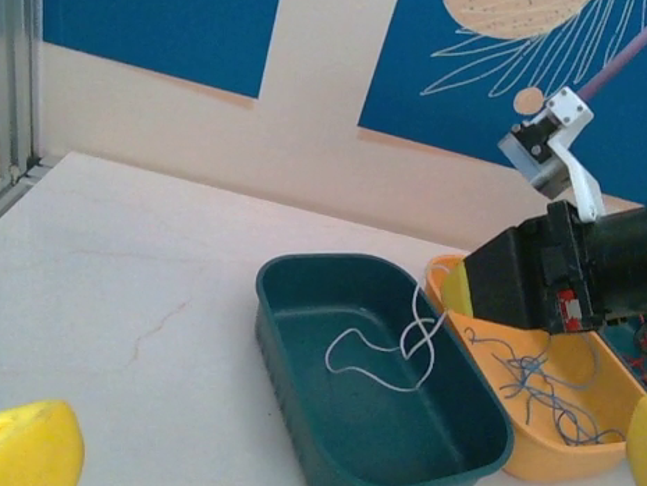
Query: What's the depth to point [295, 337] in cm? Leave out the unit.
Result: 52.5
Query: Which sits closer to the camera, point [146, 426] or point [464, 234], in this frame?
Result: point [146, 426]
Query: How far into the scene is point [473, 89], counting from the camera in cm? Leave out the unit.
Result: 63.4
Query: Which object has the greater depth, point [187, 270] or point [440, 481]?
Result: point [187, 270]
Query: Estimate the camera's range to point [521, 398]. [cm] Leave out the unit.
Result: 53.4
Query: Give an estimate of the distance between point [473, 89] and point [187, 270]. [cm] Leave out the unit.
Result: 38.5
